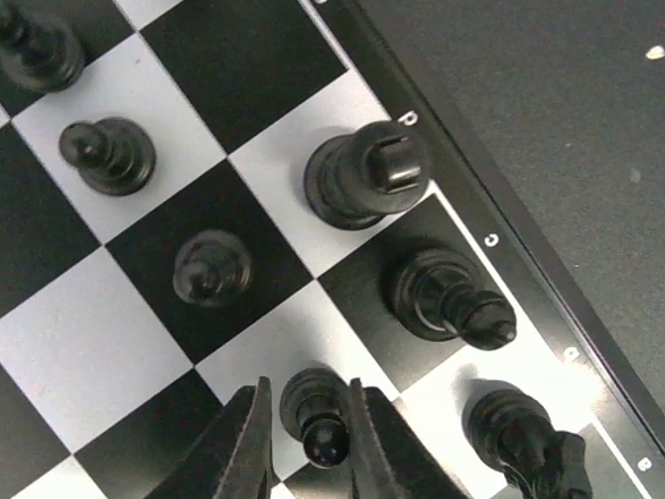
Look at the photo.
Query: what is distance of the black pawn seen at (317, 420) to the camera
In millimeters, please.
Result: 96 millimetres
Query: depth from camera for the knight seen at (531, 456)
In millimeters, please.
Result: 99 millimetres
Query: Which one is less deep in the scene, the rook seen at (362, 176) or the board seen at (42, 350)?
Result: the rook
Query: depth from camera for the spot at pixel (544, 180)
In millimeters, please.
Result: 132 millimetres
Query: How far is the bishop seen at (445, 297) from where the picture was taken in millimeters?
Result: 95 millimetres
